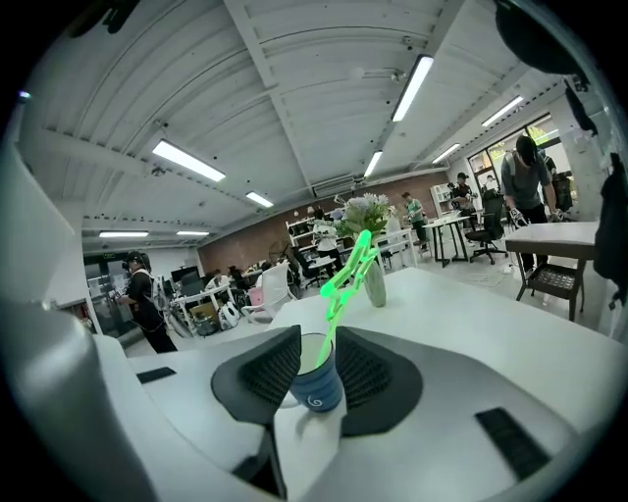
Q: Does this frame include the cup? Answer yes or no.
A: yes
